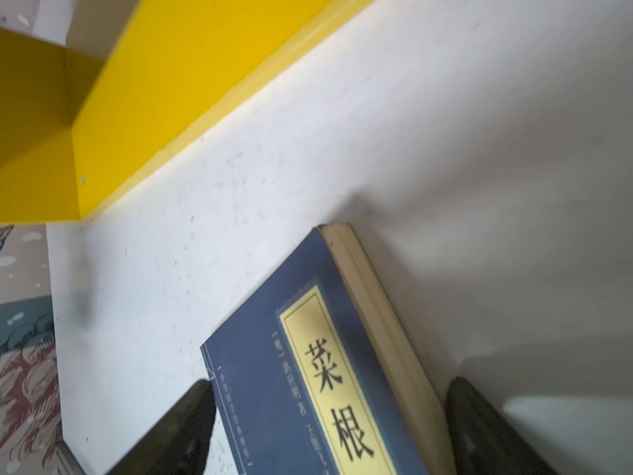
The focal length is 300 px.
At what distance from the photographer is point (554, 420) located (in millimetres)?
80

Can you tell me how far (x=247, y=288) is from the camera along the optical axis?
168 mm

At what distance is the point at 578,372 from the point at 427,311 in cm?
4.0

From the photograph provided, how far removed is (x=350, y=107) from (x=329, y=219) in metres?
0.042

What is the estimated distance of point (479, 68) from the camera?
0.083 metres

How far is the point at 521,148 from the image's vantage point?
78 millimetres

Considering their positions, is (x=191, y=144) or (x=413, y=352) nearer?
(x=413, y=352)

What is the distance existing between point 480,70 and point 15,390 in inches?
33.88

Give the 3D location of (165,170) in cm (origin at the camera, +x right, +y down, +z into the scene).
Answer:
(-11.1, -4.7, 22.8)

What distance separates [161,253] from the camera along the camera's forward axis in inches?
9.56

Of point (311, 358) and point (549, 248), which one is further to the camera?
point (311, 358)

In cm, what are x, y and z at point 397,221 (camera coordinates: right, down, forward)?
(2.9, -0.5, 10.6)

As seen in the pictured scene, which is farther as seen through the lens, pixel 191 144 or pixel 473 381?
pixel 191 144

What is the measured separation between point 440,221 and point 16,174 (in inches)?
16.66

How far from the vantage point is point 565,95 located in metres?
0.071

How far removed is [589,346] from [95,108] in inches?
15.25

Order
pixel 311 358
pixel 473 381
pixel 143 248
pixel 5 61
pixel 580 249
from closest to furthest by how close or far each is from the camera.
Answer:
1. pixel 580 249
2. pixel 473 381
3. pixel 311 358
4. pixel 143 248
5. pixel 5 61

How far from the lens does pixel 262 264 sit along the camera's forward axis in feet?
0.520

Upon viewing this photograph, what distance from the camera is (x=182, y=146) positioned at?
0.203m

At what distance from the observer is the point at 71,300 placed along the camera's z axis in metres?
0.478

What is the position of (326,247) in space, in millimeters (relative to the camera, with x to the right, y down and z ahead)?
(4, 3, 109)

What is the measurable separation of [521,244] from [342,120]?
7.3 cm

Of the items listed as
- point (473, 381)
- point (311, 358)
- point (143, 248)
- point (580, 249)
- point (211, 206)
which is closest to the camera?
point (580, 249)
